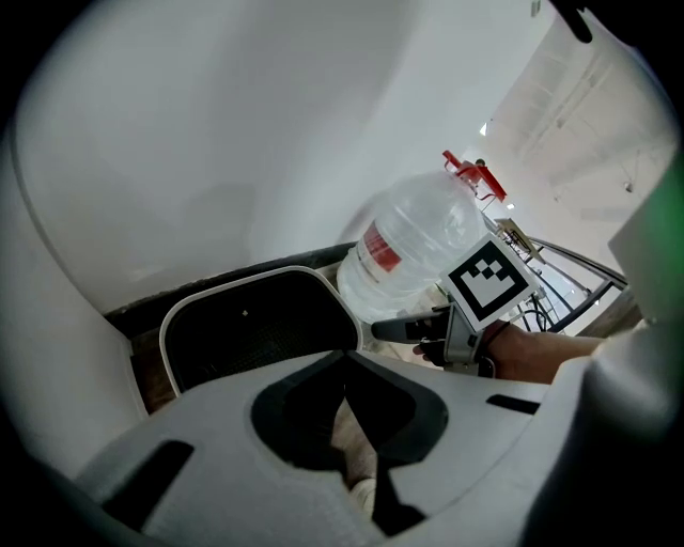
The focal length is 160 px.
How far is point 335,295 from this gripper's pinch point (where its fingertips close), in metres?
0.173

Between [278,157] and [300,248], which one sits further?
[300,248]

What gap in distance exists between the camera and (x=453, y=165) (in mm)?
349

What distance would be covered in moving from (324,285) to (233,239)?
18.2 cm

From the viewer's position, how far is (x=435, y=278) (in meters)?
0.382

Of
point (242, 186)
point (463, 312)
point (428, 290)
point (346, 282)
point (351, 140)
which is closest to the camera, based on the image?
point (463, 312)

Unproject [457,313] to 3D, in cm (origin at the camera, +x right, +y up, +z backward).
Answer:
(11.2, -3.9, -13.1)

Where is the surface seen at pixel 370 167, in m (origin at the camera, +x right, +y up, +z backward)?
(0.070, 0.246, -0.333)

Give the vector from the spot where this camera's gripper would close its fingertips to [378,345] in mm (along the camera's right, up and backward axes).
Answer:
(117, -182, -376)

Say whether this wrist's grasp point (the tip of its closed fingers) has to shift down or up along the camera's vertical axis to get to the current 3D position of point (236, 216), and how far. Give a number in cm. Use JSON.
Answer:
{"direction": "up", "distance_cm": 14.4}

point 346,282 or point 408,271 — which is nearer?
point 408,271

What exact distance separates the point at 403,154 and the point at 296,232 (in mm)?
351

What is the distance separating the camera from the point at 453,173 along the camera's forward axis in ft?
0.949

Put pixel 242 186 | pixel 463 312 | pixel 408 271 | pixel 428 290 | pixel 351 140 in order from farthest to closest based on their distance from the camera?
pixel 428 290 → pixel 408 271 → pixel 351 140 → pixel 242 186 → pixel 463 312

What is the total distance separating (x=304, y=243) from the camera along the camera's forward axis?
0.405 meters

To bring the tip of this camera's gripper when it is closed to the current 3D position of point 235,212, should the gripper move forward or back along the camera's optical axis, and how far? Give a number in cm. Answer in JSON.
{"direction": "forward", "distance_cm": 10.8}

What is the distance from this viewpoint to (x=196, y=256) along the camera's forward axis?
0.218 m

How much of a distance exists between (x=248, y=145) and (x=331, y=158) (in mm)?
149

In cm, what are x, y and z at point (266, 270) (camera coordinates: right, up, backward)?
(-17.9, 0.5, -37.4)

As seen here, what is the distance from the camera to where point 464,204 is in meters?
0.287

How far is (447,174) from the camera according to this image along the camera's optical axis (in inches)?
11.69

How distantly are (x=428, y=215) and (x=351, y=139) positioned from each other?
0.216m

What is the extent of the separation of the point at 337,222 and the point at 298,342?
313 mm

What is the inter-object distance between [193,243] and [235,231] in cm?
7.1

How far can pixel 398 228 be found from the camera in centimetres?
34.9

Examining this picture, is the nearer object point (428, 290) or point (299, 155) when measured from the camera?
point (299, 155)

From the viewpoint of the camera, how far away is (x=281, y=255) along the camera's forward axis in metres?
0.381
